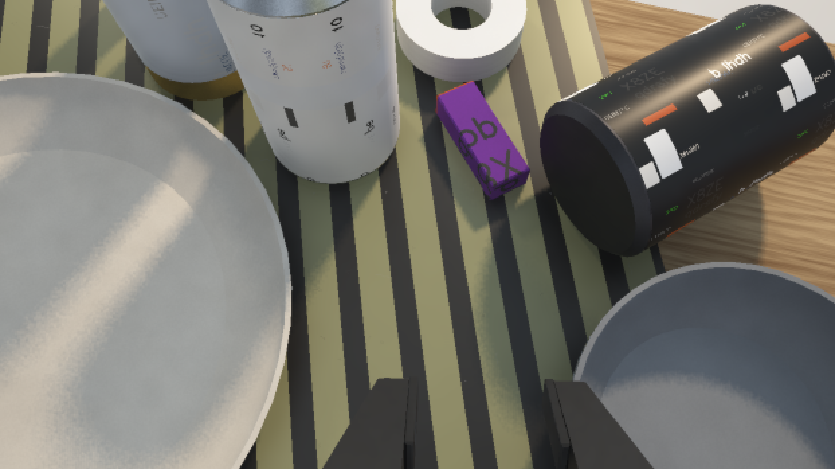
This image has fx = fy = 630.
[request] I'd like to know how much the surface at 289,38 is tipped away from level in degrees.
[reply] roughly 90 deg
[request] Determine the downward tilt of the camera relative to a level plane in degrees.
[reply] roughly 67 deg
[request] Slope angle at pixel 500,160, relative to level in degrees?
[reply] roughly 0 deg
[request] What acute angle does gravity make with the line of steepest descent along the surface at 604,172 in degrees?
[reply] roughly 0 deg
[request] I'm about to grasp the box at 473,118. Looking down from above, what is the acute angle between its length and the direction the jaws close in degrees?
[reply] roughly 61 deg
